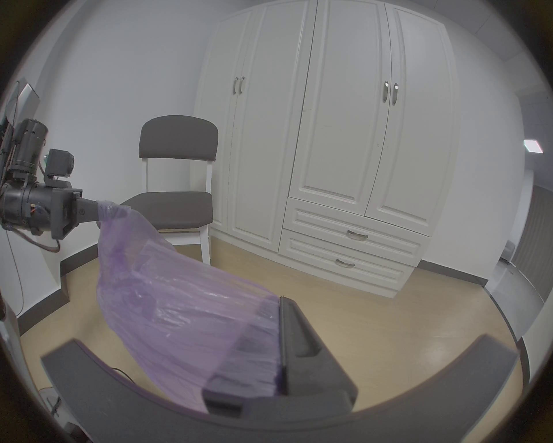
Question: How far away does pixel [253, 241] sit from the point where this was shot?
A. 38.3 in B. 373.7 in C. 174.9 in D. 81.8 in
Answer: A

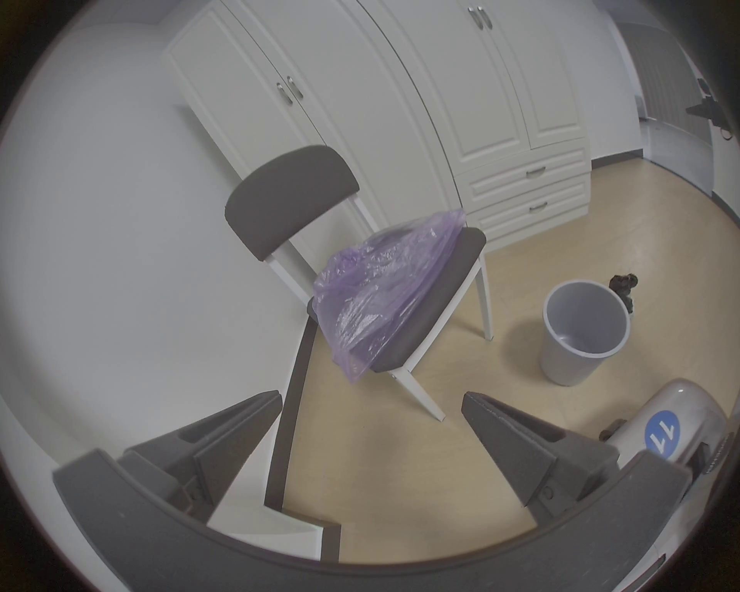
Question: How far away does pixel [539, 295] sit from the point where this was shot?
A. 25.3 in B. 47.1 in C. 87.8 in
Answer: A

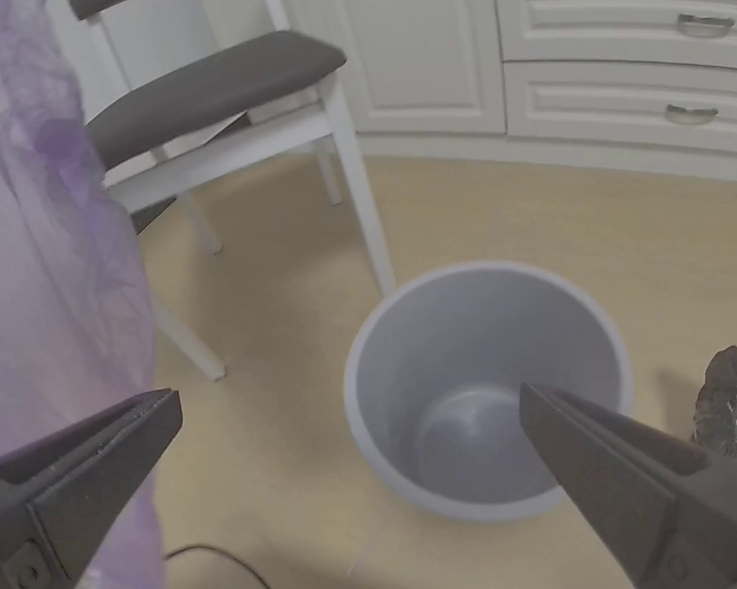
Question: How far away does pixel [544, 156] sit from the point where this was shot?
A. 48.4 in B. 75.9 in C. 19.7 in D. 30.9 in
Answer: D

